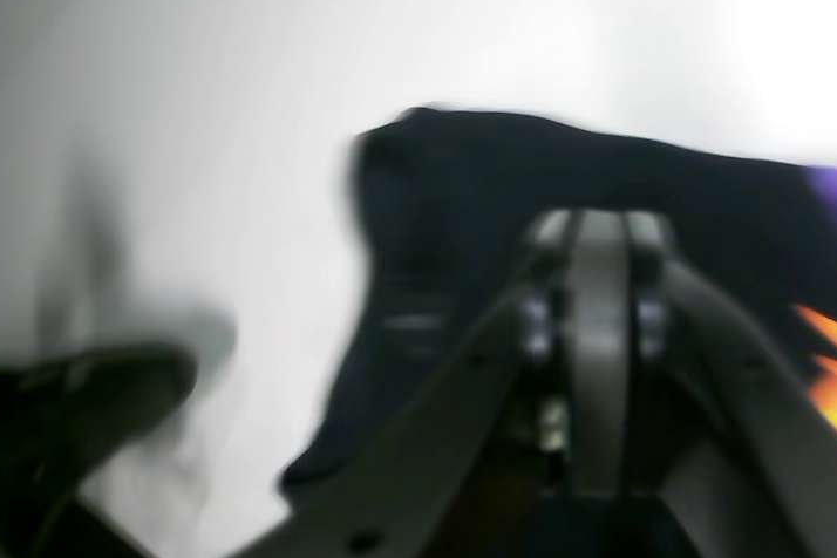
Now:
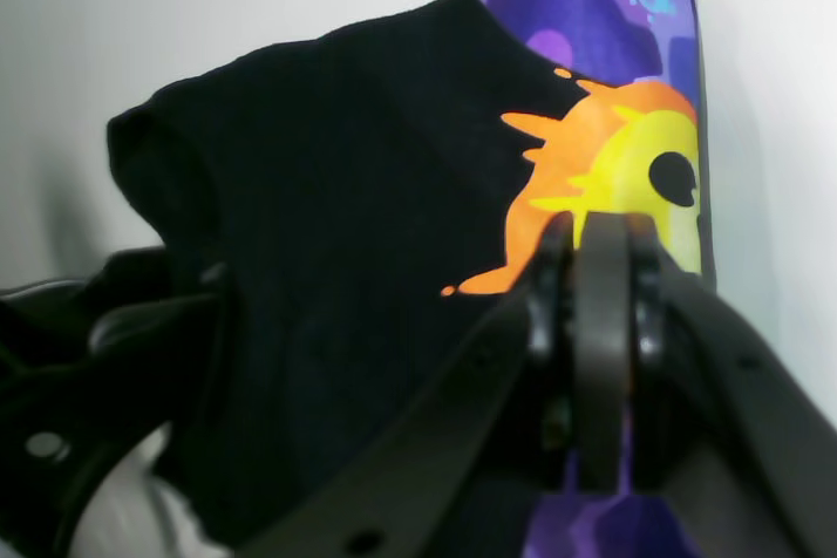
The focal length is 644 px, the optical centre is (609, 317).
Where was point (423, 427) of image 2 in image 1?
on the gripper
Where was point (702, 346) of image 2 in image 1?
on the gripper
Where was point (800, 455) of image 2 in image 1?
on the gripper
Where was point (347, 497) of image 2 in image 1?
on the gripper
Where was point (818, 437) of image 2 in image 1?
on the gripper
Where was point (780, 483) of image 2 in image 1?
on the gripper
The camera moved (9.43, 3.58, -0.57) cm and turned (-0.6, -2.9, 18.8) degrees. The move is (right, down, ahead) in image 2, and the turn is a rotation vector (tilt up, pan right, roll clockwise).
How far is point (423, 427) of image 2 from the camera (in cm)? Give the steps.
Same point in image 1: it moves with the camera, so can't triangulate
Depth ≈ 7.4 cm
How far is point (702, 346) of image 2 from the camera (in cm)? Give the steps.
Same point in image 1: it moves with the camera, so can't triangulate
Depth ≈ 8.8 cm
